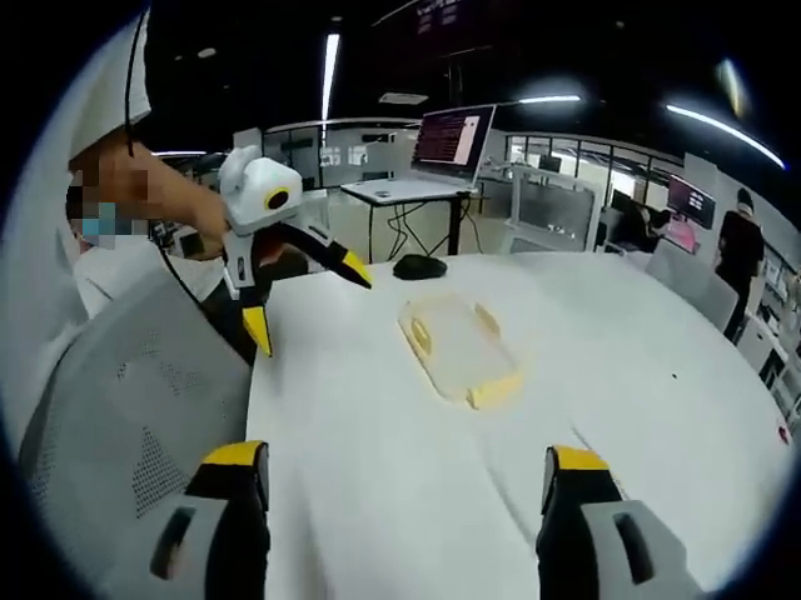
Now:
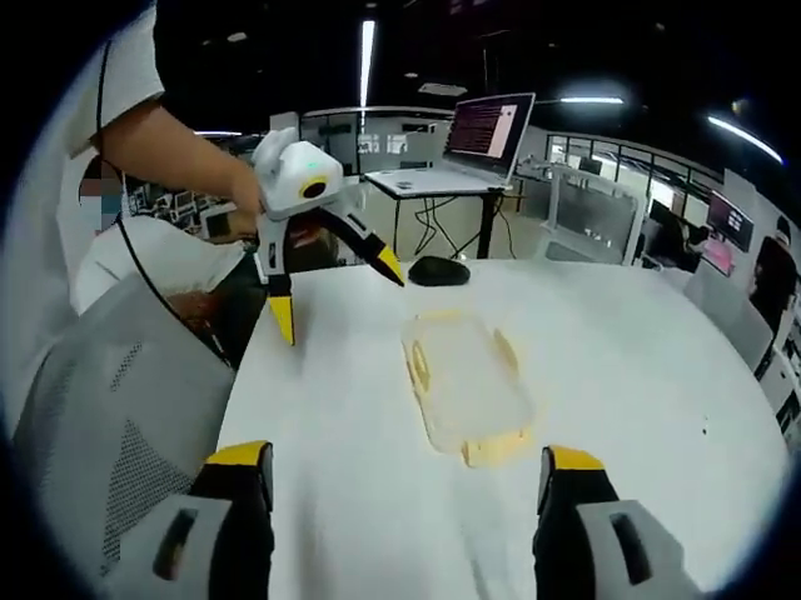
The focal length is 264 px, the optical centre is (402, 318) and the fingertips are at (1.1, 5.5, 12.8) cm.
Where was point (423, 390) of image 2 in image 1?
[425, 354]
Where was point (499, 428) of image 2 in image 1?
[492, 378]
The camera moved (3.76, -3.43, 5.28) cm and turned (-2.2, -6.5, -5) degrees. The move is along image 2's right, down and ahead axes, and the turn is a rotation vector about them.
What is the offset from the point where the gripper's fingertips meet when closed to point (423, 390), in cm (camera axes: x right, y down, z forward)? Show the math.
In image 1: (425, 354)
Lens distortion: small
With the camera's turn undone = (425, 354) rotated by (2.2, 6.5, 5) degrees = (453, 347)
Shift in y = 347 − 390 = -43 px
Pixels from centre = 347 − 318 = 29 px
Depth = (focal length × move down − pixels from centre × move ahead) / shift = (264 × (-3.43) − 29 × 5.28) / (-43) = (-905.52 − 153.12) / (-43) = -1058.64 / (-43) = 24.6 cm
Right of the camera ≈ 2.1 cm
Down from the camera ≈ 6.9 cm
Offset = (right, down, depth) − fingertips = (2.1, 6.9, 24.6) − (1.1, 5.5, 12.8) = (1.0, 1.4, 11.8) cm
Is that point where the fingertips would close? no
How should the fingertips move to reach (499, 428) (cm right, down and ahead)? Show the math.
In image 1: (492, 378)
Lens distortion: too large to triangulate
Depth ≈ 21.5 cm
Right of the camera ≈ 8.9 cm
Down from the camera ≈ 10.1 cm
Offset = (right, down, depth) − fingertips = (8.9, 10.1, 21.5) − (1.1, 5.5, 12.8) = (7.8, 4.6, 8.7) cm
Is that point where the fingertips would close? no
